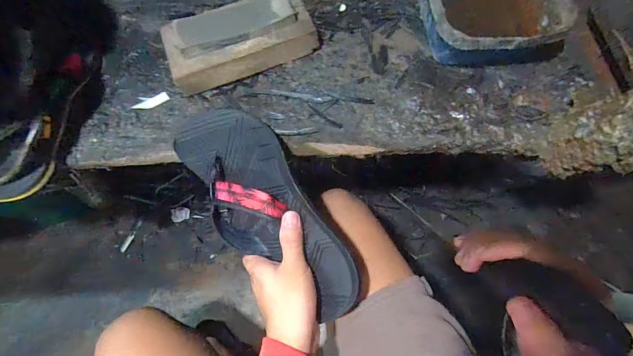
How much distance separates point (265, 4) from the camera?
41.5cm

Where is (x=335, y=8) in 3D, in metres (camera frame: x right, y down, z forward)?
(0.028, -0.256, 0.500)

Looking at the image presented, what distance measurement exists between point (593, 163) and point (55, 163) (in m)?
0.617

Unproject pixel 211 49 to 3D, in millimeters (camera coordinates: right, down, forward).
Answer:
(-130, -160, 410)

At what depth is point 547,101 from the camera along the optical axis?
0.419m

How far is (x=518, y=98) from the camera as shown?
43.2 cm

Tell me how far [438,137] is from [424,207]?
65.0 centimetres

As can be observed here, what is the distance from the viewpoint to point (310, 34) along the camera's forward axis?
43.5 centimetres

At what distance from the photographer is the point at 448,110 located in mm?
421

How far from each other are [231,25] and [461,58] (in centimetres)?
30.6

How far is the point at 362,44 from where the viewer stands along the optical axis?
467mm

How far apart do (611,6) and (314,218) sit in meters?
0.550

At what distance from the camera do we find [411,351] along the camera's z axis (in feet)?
1.246

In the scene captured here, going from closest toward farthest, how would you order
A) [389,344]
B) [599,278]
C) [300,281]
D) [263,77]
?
[300,281], [389,344], [263,77], [599,278]

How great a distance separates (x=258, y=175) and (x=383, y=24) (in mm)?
292

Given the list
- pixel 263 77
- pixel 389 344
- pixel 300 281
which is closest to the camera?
pixel 300 281

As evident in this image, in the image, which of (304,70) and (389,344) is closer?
(389,344)

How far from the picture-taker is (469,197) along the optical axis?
102.2cm

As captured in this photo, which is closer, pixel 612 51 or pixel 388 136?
pixel 388 136

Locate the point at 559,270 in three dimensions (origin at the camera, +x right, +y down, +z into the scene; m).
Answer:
(0.743, 0.282, 1.008)

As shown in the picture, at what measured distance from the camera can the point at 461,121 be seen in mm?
417

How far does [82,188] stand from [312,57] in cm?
34.4

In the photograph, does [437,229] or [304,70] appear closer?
[304,70]
